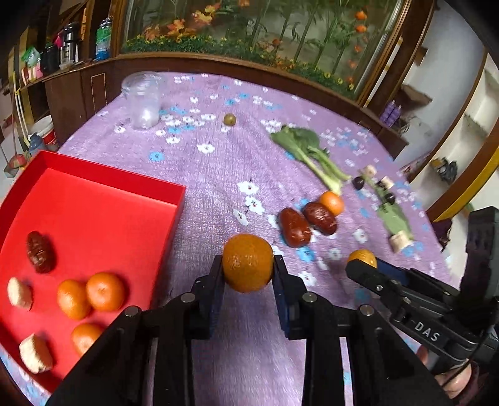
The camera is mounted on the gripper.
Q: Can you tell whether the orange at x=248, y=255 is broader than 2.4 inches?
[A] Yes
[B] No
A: [B]
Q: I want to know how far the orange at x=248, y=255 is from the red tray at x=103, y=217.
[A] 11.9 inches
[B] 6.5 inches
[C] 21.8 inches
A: [B]
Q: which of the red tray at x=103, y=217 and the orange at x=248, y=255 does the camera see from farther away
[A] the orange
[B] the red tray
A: [B]
